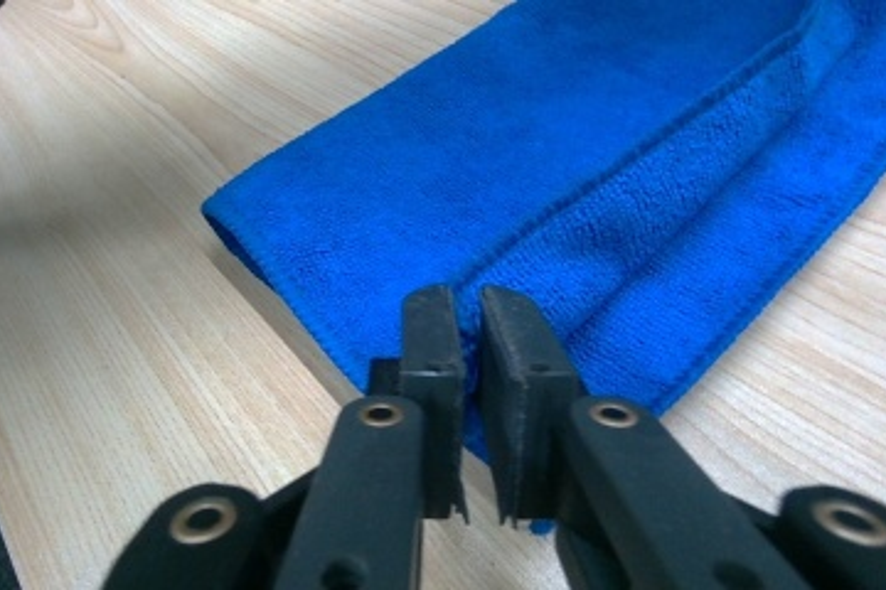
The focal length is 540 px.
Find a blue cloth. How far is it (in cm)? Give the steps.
Position in the image: (618, 158)
Endpoints: (205, 206), (852, 206)
Size in the image = 852 − 205 = 647 px
Physical size ≈ 19.3 cm
Depth = focal length × physical size / size in the image = 540 × 19.3 / 647 = 16.1 cm
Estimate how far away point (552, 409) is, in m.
0.075
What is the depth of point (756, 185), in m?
0.161
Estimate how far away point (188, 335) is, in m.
0.168
